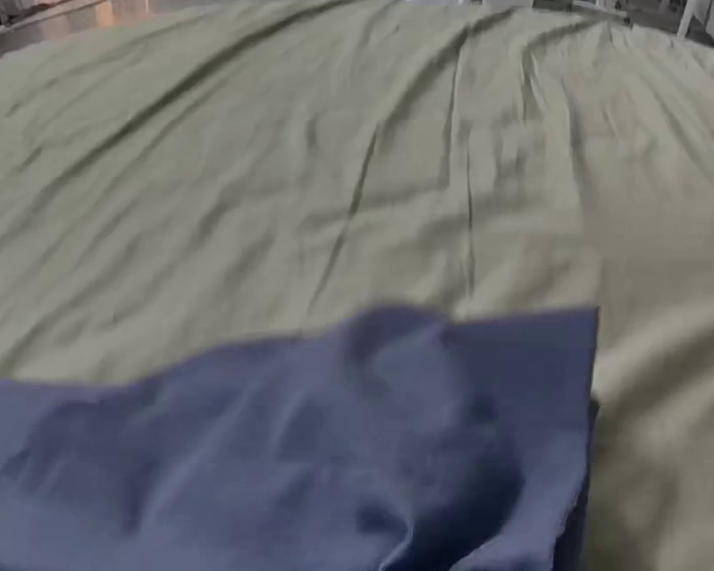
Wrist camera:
I want to know how far pixel (110, 403) is from the camera.
(A) 33 centimetres
(B) 14 centimetres
(C) 9 centimetres
(D) 22 centimetres
(D)
How much distance separates the camera from pixel (412, 207)?
(A) 65 centimetres
(B) 128 centimetres
(C) 17 centimetres
(D) 33 centimetres
(D)
If you measured from the camera, how much farther would pixel (594, 5) be than pixel (369, 191)?
(A) 285 centimetres
(B) 143 centimetres
(A)
